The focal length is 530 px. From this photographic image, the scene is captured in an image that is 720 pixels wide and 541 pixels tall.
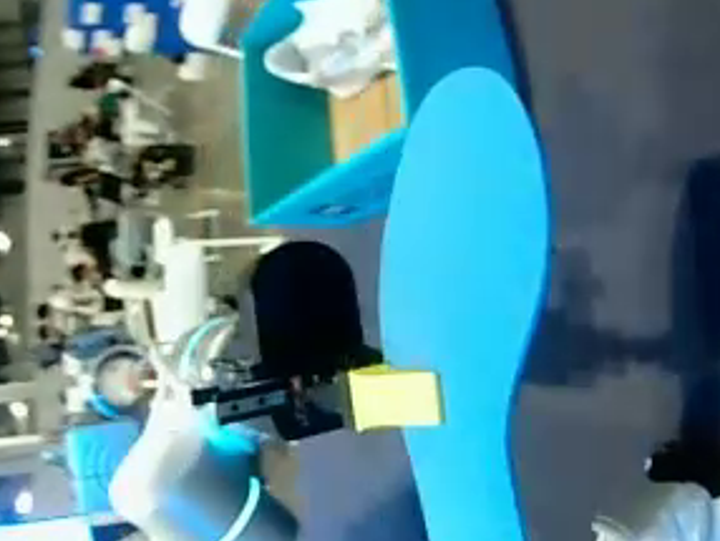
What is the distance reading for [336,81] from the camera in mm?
672

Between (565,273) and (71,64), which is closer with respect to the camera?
(565,273)

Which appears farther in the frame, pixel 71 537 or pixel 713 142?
pixel 71 537

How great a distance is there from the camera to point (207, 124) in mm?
4347

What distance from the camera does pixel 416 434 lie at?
0.223 metres

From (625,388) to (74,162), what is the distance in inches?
249.13

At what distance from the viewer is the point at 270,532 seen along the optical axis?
1.249ft

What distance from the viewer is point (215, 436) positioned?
0.406 metres

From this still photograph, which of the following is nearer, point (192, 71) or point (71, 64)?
point (192, 71)

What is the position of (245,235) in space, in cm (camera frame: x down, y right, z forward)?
(-25.2, -77.5, 357.8)

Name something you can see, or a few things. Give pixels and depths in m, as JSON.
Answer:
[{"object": "white shoe", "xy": [686, 529], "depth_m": 0.250}, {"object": "insole", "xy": [472, 295], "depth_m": 0.195}]

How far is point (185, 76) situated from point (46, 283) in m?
3.033

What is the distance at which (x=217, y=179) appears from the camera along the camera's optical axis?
411.4 cm

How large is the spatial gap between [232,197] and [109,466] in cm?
207.9

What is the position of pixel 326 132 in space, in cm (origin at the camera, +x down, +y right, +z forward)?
(-21.0, -4.7, 78.1)

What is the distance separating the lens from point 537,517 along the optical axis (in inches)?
17.76

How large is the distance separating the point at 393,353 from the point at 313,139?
58.7cm

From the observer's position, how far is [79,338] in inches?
122.13
